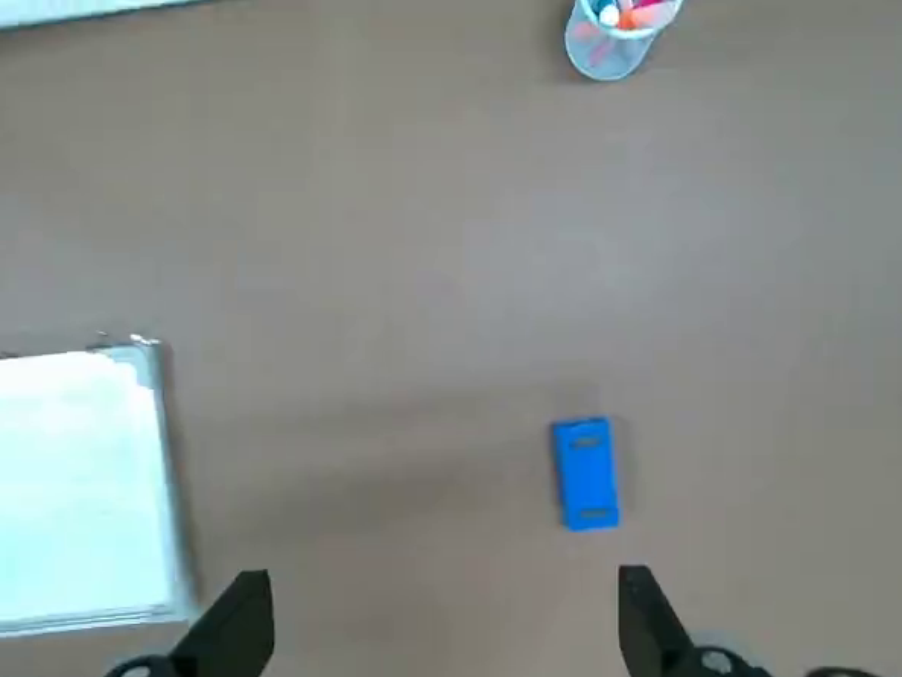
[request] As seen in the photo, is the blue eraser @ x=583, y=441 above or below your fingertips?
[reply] above
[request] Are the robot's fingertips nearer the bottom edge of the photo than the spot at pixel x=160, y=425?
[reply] yes
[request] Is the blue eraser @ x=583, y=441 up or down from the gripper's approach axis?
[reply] down
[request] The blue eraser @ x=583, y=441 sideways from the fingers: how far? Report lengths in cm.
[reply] 10.6 cm right
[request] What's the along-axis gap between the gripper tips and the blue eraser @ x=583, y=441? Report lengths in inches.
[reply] 16.6 in
